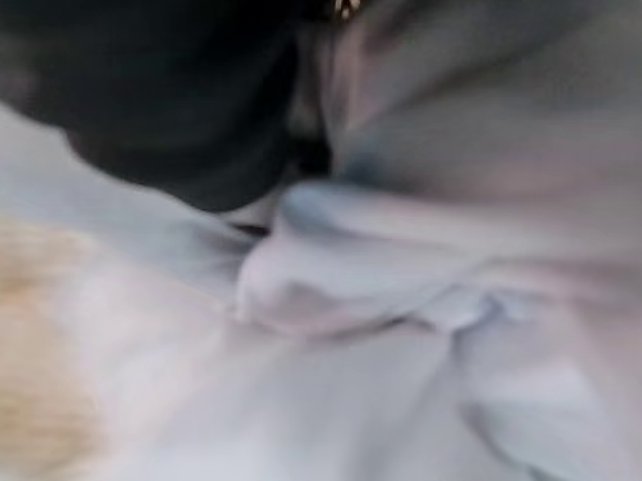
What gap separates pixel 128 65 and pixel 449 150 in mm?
59

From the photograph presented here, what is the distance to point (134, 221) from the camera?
0.105 meters

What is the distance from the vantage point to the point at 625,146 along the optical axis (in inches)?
3.27

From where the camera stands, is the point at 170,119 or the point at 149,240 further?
the point at 149,240

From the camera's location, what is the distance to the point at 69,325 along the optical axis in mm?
143

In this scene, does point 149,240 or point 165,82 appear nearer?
point 165,82

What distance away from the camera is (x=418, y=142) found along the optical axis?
8.6 cm

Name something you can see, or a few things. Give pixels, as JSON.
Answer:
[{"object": "white cloth", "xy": [456, 337]}]

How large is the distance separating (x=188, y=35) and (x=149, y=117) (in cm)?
1.7

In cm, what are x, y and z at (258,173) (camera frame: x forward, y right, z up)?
(8.6, -1.3, 1.4)

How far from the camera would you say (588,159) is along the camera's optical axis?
83 mm

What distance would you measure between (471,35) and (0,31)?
8.1cm

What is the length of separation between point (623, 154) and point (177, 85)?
0.084 m

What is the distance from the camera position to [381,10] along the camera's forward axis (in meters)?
0.089

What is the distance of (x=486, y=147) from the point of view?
0.084 metres

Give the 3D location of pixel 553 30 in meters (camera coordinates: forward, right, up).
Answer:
(0.087, 0.048, 0.044)

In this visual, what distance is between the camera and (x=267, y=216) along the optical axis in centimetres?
9.5
